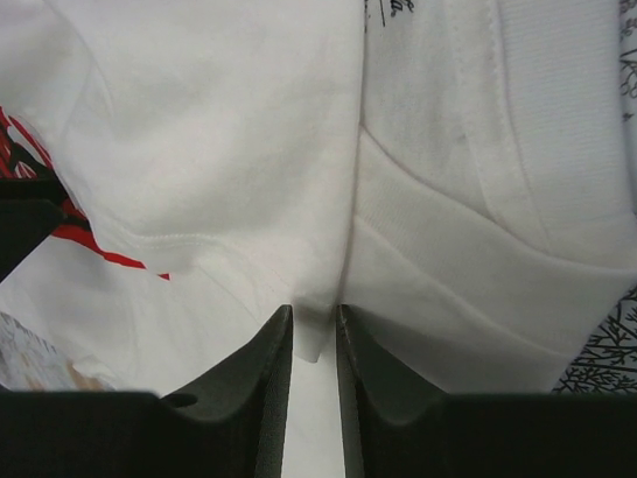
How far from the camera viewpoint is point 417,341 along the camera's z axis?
13.6 cm

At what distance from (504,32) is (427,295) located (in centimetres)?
6.7

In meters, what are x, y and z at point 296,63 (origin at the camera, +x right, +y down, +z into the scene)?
(-0.006, -0.045, 0.120)

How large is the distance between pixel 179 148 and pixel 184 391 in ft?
0.307

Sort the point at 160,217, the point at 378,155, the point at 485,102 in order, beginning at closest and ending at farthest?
the point at 485,102 → the point at 378,155 → the point at 160,217

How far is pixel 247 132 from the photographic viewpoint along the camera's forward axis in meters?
0.133

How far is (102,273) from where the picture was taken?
265mm

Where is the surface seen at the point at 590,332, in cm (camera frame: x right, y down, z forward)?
(6.2, 2.1, 10.2)

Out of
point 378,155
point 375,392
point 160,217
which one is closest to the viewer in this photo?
point 375,392

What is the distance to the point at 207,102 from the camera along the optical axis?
13.8 cm

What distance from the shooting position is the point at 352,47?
0.111 meters

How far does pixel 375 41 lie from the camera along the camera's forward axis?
110 mm

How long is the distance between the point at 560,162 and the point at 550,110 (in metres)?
0.011

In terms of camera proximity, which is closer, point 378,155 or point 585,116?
point 585,116

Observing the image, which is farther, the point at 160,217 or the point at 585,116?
the point at 160,217

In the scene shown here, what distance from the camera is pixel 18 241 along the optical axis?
0.693 ft

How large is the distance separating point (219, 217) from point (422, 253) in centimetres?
7.1

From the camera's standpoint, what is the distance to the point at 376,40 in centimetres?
10.9

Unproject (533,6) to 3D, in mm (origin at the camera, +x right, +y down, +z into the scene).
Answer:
(41, -44, 87)

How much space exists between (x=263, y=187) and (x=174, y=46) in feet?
0.158

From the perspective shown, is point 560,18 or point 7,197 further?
point 7,197

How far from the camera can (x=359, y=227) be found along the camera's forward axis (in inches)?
5.26

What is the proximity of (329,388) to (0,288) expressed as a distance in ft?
1.378
